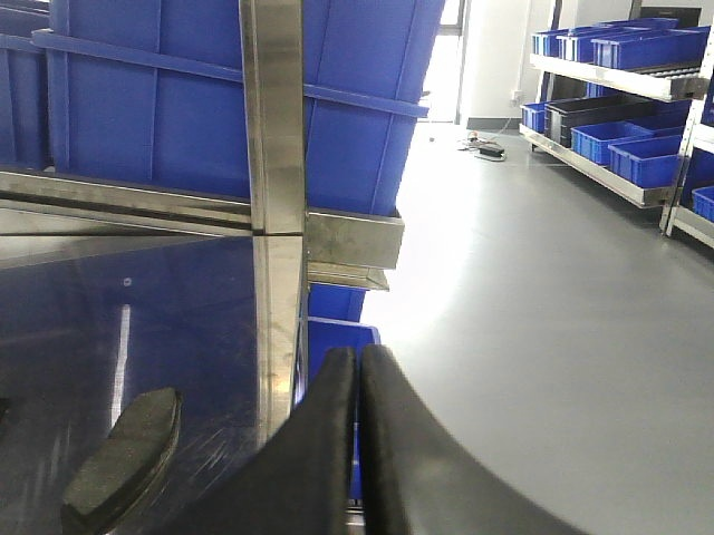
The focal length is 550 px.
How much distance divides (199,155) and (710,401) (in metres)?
1.893

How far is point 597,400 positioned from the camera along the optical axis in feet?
6.053

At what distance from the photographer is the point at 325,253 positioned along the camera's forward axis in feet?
2.418

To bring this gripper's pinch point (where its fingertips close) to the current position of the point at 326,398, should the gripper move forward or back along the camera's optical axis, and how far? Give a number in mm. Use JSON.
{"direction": "back", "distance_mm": 29}

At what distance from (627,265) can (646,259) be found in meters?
0.159

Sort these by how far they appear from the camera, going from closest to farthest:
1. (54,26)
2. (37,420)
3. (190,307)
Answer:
(37,420) → (190,307) → (54,26)

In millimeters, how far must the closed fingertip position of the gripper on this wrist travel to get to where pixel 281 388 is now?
276

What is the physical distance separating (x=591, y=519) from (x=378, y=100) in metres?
1.269

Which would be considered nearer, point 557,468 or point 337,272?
point 337,272

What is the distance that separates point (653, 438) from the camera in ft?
5.530

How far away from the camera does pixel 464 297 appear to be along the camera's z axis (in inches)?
97.29

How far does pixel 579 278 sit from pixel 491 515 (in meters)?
2.809

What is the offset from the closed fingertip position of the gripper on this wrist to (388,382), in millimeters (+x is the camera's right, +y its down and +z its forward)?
(6, -7, -23)

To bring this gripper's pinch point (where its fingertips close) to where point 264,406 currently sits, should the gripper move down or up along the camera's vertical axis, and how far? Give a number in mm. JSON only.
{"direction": "down", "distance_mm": 73}

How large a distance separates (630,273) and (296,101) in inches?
99.95

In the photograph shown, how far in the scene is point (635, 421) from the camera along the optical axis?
1.752 metres

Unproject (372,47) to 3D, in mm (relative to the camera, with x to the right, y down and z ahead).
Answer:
(19, -251, 681)

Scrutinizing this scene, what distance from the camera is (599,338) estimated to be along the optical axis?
2.188 metres

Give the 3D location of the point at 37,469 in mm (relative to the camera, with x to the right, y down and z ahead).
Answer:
(-179, 123, 311)

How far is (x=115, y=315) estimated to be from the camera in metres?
0.472

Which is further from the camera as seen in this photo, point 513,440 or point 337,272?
point 513,440

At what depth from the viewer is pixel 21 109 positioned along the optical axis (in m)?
0.706

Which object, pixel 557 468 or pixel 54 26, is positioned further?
pixel 557 468

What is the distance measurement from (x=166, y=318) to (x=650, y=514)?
1473 mm

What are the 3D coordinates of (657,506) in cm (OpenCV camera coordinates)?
(79.1, 67.5, 145.5)

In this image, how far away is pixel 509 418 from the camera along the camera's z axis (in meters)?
1.756

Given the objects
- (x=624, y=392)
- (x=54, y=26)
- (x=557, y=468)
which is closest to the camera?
(x=54, y=26)
